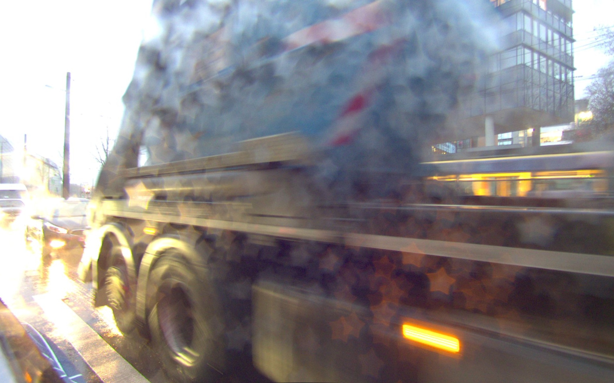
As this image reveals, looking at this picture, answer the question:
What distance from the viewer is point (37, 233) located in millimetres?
8420

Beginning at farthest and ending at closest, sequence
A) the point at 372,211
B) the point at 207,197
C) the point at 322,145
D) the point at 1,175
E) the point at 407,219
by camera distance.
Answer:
the point at 1,175, the point at 407,219, the point at 372,211, the point at 207,197, the point at 322,145

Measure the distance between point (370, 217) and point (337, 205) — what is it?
647mm

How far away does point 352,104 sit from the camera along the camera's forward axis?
7.01 ft

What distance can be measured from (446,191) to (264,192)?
1.04 m

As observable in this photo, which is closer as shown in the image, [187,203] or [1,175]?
[187,203]

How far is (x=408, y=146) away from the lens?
322 cm

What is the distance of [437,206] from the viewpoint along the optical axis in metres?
1.64

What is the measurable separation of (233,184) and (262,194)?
0.33m

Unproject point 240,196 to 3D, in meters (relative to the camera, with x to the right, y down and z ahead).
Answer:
(-0.37, 0.03, 1.89)

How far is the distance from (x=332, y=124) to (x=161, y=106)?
2.01 metres

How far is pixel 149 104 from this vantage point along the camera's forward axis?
129 inches

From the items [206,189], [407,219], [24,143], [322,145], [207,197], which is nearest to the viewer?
[206,189]

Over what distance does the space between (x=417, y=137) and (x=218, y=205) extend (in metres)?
2.02

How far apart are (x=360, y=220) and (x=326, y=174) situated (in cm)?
79

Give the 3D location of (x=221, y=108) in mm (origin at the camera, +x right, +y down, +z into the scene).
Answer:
(-653, -648, 2592)

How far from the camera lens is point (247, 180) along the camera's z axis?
1.86 m

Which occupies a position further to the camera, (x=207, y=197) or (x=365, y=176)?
(x=365, y=176)

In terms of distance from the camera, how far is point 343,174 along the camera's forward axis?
2.66m

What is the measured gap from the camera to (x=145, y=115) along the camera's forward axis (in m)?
3.55

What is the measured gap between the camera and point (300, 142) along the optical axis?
6.71 feet

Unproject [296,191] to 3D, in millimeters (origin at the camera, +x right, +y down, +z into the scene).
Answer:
(-32, 6, 1893)

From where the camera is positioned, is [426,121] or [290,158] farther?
[426,121]
